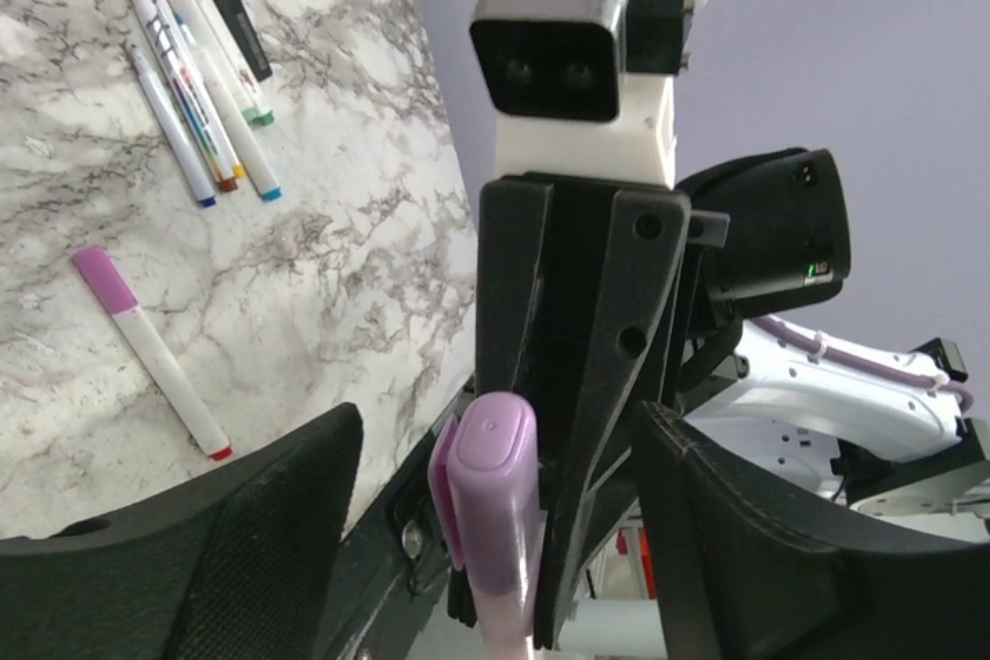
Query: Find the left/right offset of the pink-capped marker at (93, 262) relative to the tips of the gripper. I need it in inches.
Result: 7.3in left
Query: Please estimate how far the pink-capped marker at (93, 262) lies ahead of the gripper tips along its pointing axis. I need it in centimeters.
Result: 11.8cm
